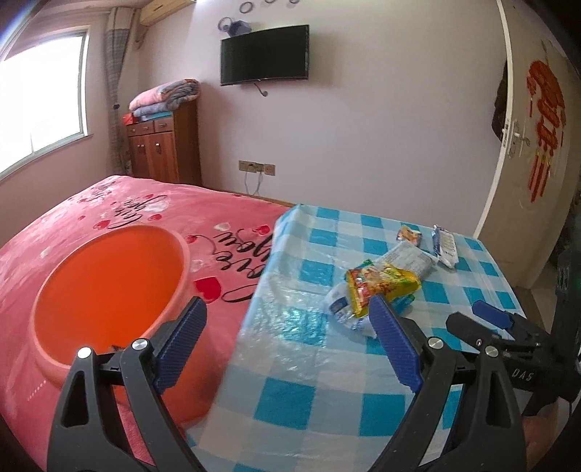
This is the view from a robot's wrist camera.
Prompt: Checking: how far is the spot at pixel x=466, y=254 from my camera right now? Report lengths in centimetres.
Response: Approximately 44.1 centimetres.

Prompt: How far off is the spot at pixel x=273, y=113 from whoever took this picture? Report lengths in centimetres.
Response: Approximately 149.6 centimetres.

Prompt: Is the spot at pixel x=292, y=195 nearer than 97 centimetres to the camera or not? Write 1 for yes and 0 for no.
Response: 0

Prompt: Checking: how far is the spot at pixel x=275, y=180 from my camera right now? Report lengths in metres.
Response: Approximately 1.784 metres.

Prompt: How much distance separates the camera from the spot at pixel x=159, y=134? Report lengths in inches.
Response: Approximately 64.7 inches.

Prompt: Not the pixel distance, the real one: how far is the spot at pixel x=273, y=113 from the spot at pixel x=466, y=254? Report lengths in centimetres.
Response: Approximately 154.4 centimetres.

